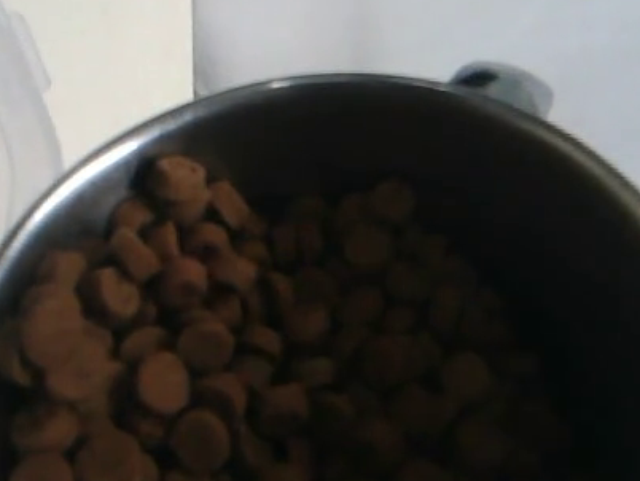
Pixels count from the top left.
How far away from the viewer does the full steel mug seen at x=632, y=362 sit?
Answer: 8.9 cm
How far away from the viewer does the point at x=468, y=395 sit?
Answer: 9.0 cm
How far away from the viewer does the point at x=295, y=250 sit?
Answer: 10.6 cm
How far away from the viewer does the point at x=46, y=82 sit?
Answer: 39.4 cm
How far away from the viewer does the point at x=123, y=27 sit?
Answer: 43.6 cm
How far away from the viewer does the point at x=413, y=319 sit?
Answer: 9.9 cm
